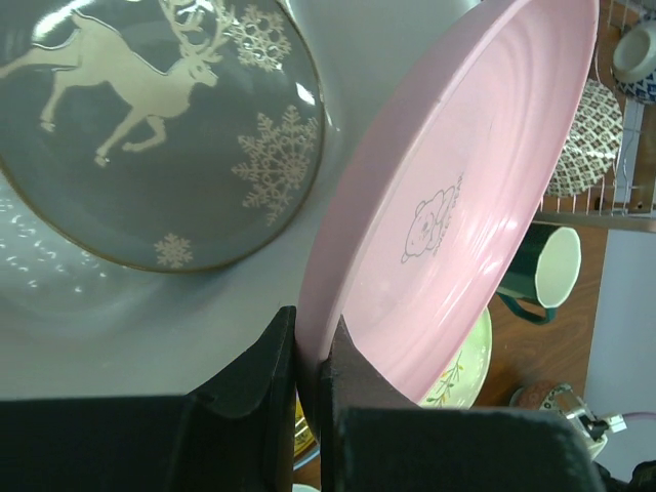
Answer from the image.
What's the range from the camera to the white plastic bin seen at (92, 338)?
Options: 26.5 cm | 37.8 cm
26.5 cm
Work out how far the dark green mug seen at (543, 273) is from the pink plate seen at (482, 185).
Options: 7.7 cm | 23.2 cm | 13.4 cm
23.2 cm
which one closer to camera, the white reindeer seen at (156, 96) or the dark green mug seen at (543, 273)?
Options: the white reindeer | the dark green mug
the white reindeer
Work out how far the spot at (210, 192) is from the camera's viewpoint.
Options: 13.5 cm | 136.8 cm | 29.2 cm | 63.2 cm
29.2 cm
